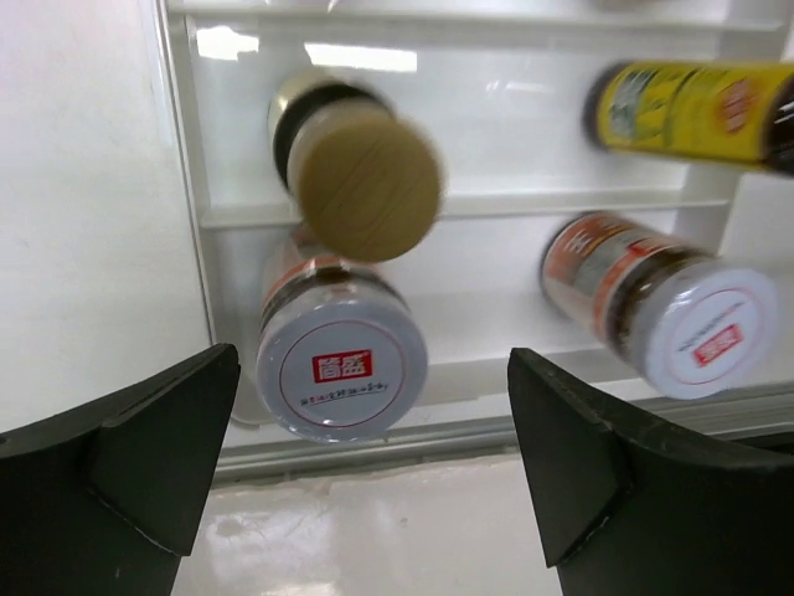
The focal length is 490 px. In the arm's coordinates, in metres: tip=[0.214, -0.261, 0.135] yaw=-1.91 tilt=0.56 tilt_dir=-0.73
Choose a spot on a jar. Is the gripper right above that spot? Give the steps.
Jar: pixel (690, 317)
Spot straight below the gripper: (360, 334)
Offset right in the image ≈ 0.131 m
Offset up in the image ≈ -0.005 m (as if seen from straight overhead; perspective puts the point's pixel above the landing spot)
Image right, in the arm's axes = (cos(yaw), sin(yaw)) = (cos(-1.91), sin(-1.91)) = (-0.333, -0.943)
Image up, in the arm's axes = (-sin(yaw), cos(yaw)) = (0.943, -0.333)
Move = offset right · image right + offset up · image up = 0.131 · (-0.333, -0.943) + (-0.005) · (0.943, -0.333) = (-0.048, -0.122) m
New position = tip + move = (0.214, -0.261) + (-0.048, -0.122) = (0.166, -0.383) m
Distance to move = √((-0.048)² + (-0.122)²) = 0.131 m
Lined up (within 0.02 m)? 0.131 ≥ 0.02, so no
